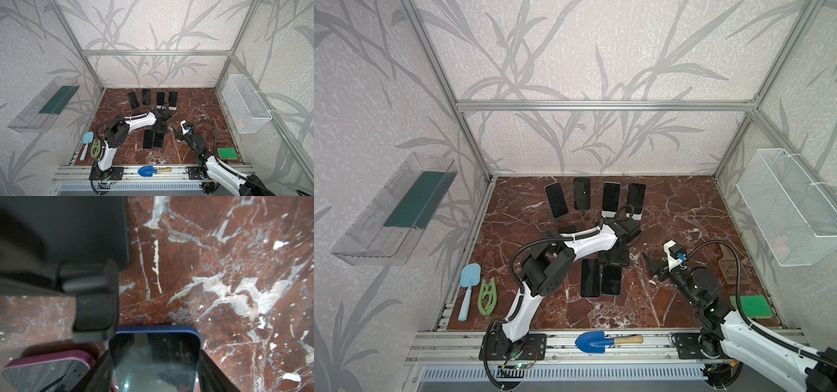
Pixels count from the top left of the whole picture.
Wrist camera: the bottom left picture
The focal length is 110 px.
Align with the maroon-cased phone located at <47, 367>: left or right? left
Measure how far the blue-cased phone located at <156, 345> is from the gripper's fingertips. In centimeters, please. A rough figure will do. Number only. 2
